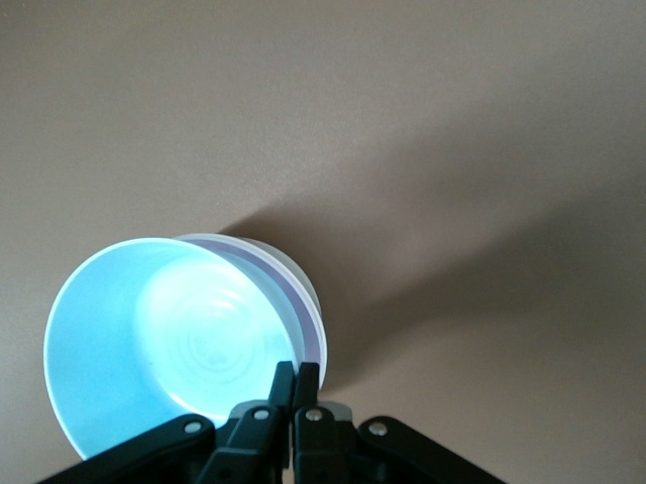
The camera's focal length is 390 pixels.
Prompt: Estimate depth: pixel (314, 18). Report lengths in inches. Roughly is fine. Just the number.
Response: 8

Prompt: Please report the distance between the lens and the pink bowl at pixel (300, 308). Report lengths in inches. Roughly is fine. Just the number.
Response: 7

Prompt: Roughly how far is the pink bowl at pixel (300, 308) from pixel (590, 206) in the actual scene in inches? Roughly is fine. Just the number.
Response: 6

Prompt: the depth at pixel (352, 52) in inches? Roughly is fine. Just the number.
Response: 8

